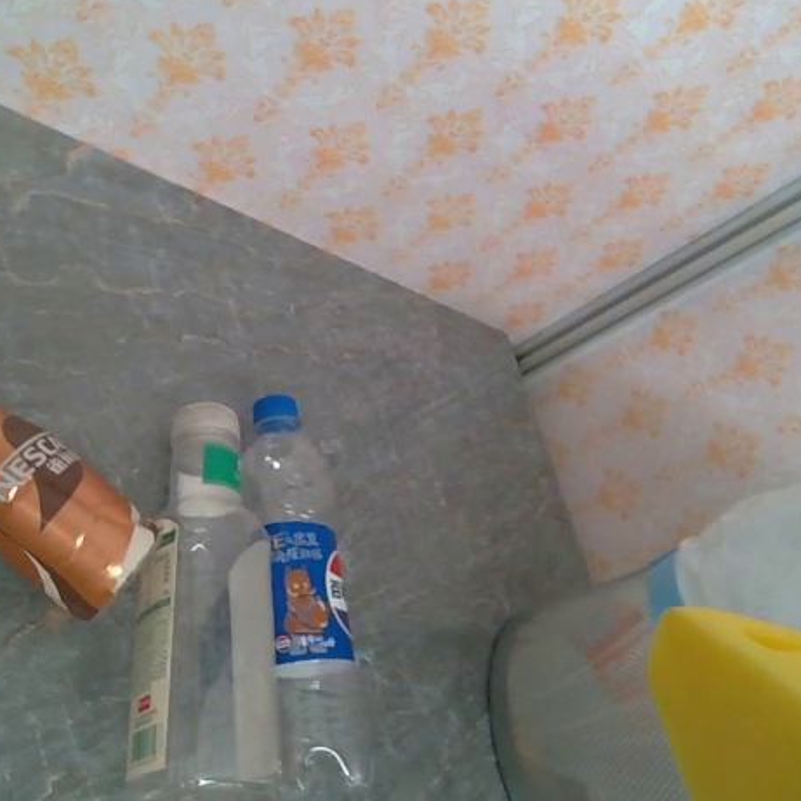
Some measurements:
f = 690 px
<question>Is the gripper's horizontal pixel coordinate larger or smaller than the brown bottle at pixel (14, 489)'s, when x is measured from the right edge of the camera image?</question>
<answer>Smaller</answer>
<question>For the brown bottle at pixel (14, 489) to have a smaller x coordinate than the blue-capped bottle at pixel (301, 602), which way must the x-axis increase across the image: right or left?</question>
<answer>Right</answer>
